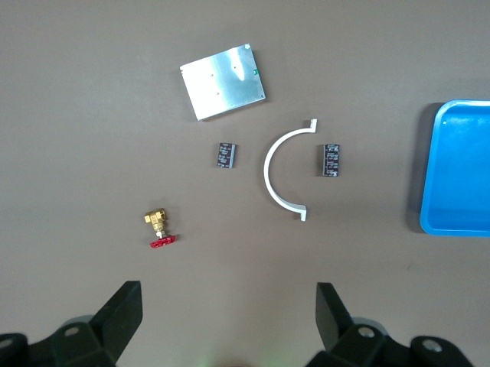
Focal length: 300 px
required vertical fingertip shift to the silver metal plate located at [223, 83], wrist frame: Up: 21.4cm.
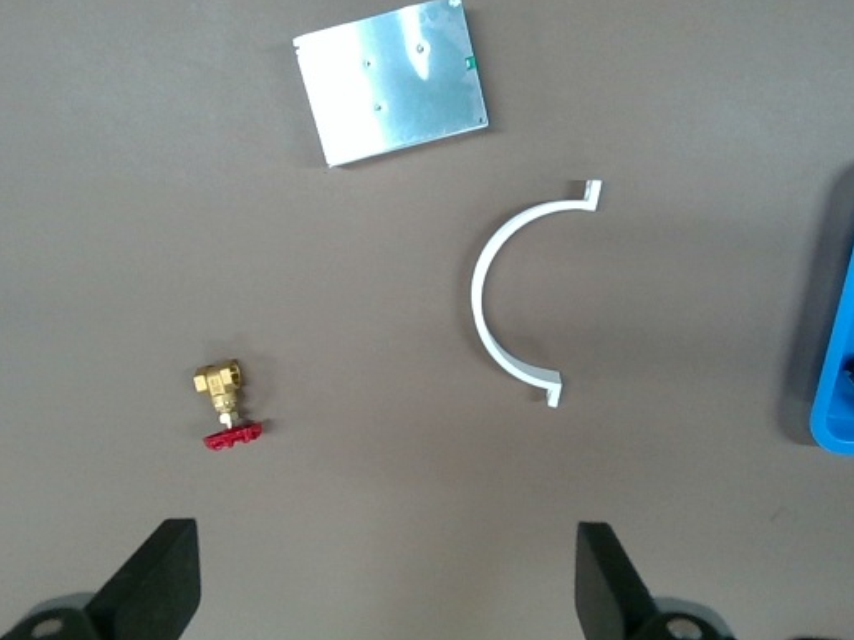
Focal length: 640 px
required vertical fingertip shift to the metal plate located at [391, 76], wrist frame: Up: 21.5cm.
